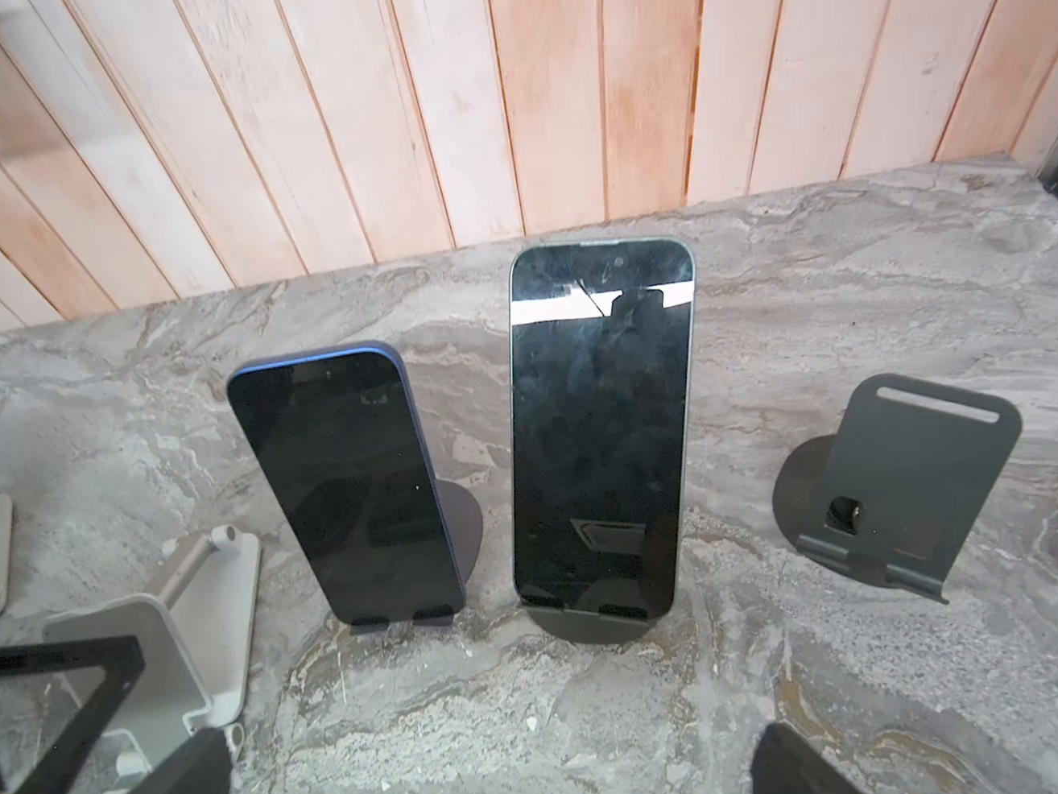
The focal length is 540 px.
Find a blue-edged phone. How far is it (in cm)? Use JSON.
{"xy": [347, 485], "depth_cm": 23.6}
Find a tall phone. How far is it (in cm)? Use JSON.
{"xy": [598, 427], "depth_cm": 22.1}
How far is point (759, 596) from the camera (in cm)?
27.6
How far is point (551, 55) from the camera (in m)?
0.385
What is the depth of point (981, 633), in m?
0.247
